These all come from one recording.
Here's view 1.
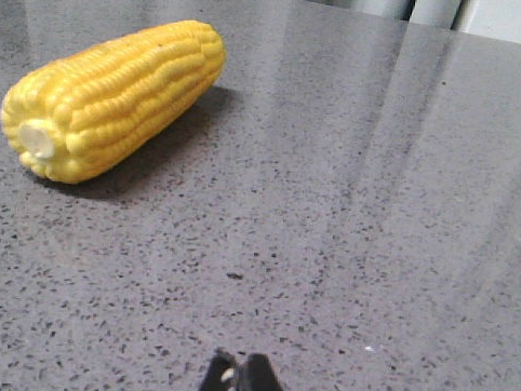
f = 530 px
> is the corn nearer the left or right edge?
Left.
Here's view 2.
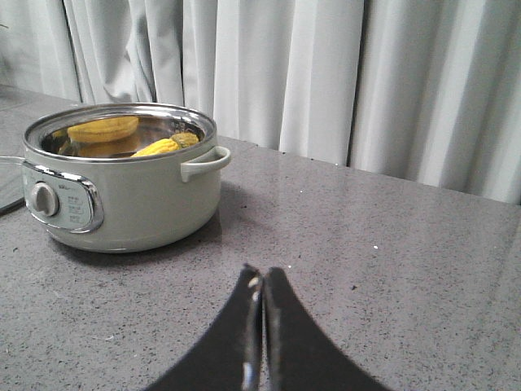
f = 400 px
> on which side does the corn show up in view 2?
Left.
